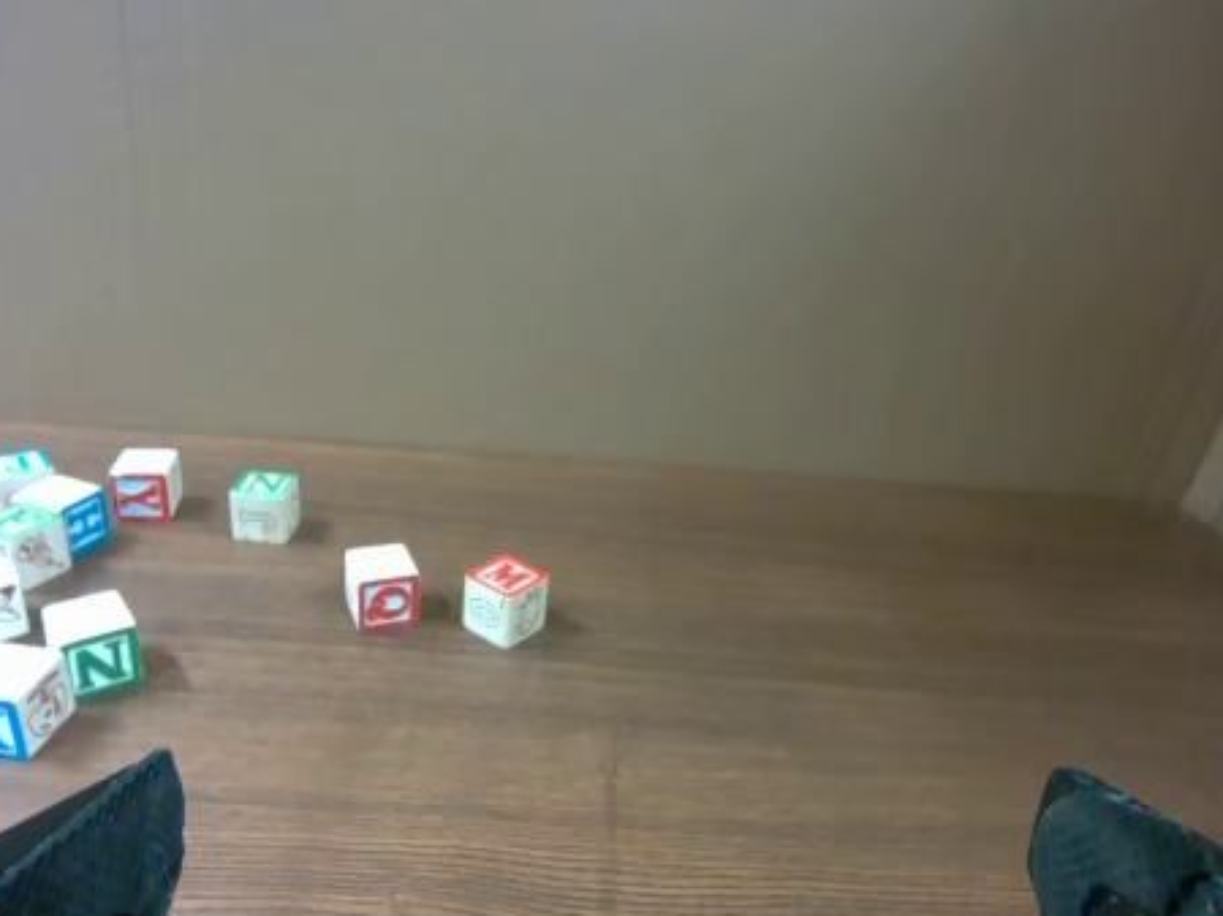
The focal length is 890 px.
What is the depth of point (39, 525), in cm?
42.6
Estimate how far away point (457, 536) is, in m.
0.518
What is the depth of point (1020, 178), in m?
0.578
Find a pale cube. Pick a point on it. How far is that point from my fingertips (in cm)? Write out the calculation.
Where the fingertips would meet: at (607, 810), depth ~ 9.5 cm
Pale cube: at (9, 691), depth ~ 32.0 cm
Ahead = object depth - fingertip depth = 32.0 - 9.5 = 22.5 cm
Right of the fingertips ~ -21.9 cm
Down from the fingertips ~ 4.1 cm
Distance = sqrt(ahead**2 + right**2 + down**2) = sqrt(22.5**2 + (-21.9)**2 + 4.1**2) = 31.7 cm
